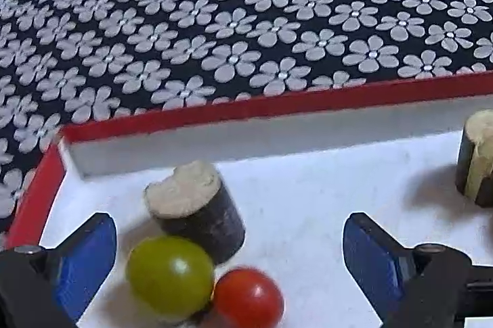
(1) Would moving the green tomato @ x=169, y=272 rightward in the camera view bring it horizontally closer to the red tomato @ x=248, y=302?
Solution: yes
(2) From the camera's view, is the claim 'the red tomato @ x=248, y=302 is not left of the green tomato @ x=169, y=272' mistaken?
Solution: no
